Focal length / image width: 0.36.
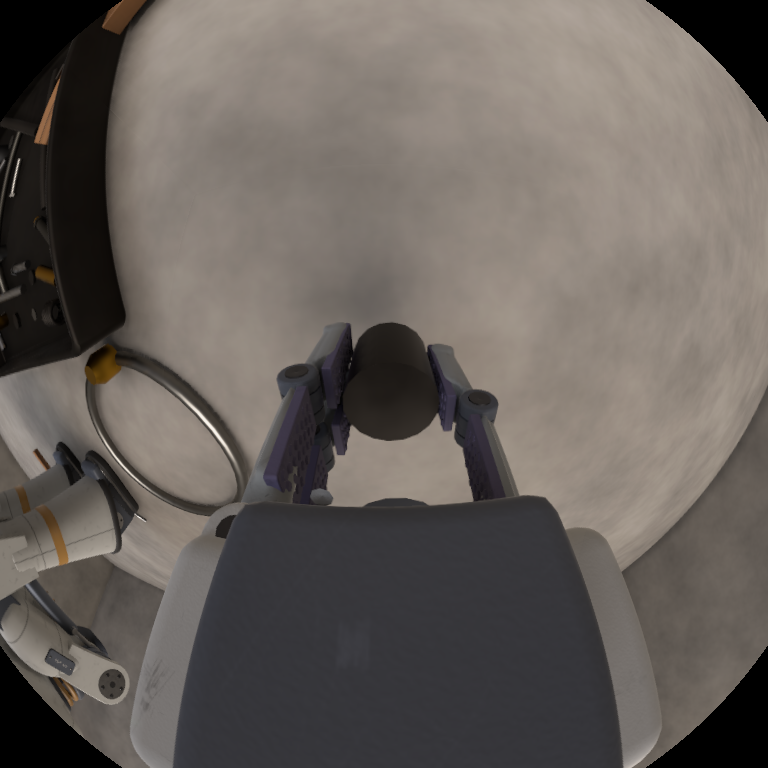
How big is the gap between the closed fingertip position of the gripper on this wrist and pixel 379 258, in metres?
0.092

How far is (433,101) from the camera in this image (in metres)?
0.114

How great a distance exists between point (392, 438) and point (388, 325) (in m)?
0.056

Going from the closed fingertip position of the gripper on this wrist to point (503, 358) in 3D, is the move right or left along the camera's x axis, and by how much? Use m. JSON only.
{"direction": "right", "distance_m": 0.094}

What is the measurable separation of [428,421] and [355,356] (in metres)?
0.044

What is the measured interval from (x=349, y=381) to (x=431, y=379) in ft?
0.105

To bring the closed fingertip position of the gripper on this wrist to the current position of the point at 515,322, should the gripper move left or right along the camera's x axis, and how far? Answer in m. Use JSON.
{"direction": "right", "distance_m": 0.099}

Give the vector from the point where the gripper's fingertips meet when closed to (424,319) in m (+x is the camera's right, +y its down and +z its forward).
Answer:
(0.026, -0.044, 0.065)

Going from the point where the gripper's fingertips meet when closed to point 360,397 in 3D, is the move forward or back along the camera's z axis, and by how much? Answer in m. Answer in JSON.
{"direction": "back", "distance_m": 0.020}

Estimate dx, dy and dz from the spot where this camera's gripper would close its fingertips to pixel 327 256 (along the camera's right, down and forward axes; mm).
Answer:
(-41, -83, 41)

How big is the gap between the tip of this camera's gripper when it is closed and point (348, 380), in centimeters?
2.7

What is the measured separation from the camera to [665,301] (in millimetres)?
175

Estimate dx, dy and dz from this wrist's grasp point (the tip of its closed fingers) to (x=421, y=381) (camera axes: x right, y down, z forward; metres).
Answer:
(0.011, 0.002, -0.025)

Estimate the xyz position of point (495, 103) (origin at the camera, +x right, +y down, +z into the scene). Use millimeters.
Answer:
(76, -190, 110)

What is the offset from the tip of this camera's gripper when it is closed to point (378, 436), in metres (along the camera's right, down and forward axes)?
(-0.006, 0.026, -0.009)

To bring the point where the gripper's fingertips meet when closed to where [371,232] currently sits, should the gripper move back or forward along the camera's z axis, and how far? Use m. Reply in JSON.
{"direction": "forward", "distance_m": 0.033}

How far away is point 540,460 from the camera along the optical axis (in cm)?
28.1

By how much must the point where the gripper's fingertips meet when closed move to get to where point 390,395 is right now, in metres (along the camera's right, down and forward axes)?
(-0.001, 0.008, -0.021)

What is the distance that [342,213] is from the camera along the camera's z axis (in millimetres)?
158

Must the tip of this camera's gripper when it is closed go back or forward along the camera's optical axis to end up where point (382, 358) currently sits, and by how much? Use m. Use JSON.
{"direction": "back", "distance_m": 0.025}
